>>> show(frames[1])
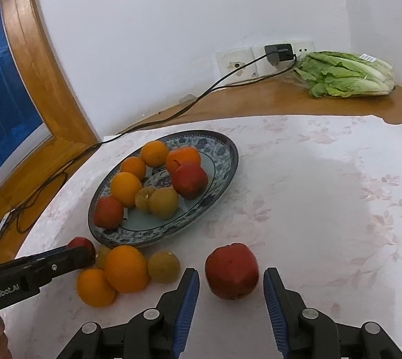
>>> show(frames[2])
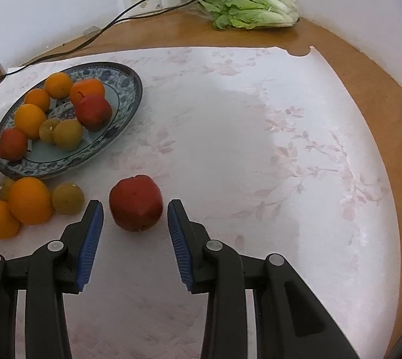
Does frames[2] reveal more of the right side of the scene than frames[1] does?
yes

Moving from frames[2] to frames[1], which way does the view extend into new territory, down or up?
up

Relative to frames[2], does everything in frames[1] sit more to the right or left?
right

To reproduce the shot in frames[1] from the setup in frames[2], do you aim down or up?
up

